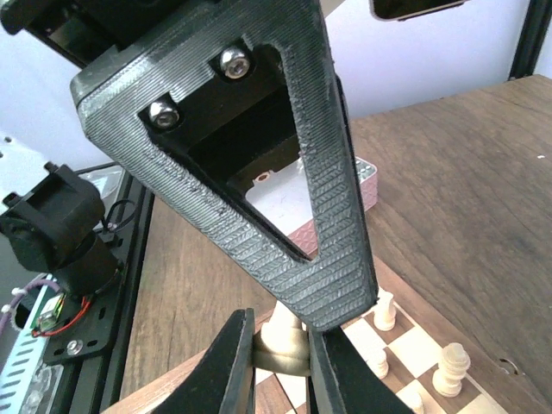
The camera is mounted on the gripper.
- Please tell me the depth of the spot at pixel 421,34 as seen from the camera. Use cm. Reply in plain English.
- From the viewpoint of this photo, the spot at pixel 421,34 is 60.1 centimetres away.
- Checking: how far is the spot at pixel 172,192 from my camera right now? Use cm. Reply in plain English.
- The range from the camera to the spot at pixel 172,192 is 7.8 centimetres.
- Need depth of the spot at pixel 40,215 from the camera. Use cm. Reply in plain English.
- The estimated depth of the spot at pixel 40,215 from the camera is 30.0 centimetres.
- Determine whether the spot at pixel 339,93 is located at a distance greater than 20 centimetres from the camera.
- No.
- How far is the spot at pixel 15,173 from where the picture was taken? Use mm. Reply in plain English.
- The distance from the camera to the spot at pixel 15,173 is 293 millimetres.
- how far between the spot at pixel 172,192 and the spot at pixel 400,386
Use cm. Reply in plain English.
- The 3D distance between the spot at pixel 172,192 and the spot at pixel 400,386 comes to 24.6 centimetres.
